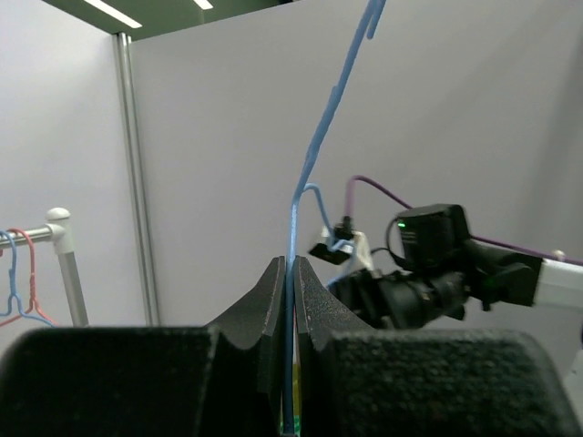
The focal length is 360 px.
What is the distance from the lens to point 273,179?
2.698 ft

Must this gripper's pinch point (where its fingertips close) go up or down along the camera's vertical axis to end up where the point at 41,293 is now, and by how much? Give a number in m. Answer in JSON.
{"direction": "down", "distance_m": 0.114}

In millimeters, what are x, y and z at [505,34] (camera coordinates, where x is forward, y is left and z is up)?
(654, -392, 352)

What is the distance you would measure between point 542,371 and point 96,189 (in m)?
0.90

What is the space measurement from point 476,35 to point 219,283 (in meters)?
0.77

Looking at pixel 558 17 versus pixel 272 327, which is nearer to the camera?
pixel 272 327

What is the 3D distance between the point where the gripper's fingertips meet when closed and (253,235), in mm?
712

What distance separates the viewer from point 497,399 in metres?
0.03

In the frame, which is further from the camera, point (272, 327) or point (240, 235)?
point (240, 235)

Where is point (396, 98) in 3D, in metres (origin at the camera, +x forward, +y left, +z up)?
(0.722, -0.209, 0.254)

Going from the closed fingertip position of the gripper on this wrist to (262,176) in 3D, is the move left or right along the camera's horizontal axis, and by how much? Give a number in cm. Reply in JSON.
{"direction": "left", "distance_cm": 6.9}

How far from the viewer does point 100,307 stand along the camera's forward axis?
2.632ft

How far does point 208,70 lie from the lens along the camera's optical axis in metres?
0.83

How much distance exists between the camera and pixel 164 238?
92.5 centimetres

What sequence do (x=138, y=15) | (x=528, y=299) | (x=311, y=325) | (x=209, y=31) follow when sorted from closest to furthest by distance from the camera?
1. (x=311, y=325)
2. (x=528, y=299)
3. (x=209, y=31)
4. (x=138, y=15)

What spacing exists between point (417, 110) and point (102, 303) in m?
0.80

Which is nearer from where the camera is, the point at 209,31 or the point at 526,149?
the point at 526,149

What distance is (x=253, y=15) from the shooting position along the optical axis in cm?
78.9

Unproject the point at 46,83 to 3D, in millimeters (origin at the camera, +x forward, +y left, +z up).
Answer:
(686, 481, 273)

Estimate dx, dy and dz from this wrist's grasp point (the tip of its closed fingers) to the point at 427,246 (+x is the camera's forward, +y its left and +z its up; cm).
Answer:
(21.8, -14.0, -0.6)

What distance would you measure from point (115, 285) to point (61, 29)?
559 mm

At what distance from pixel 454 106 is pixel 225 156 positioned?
1.657ft

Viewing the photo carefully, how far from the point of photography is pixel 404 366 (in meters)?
0.03

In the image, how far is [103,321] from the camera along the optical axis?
81.0 cm

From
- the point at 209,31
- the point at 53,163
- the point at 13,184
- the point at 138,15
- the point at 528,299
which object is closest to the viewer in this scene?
the point at 528,299

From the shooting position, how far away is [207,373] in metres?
0.03

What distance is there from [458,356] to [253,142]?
2.705 feet
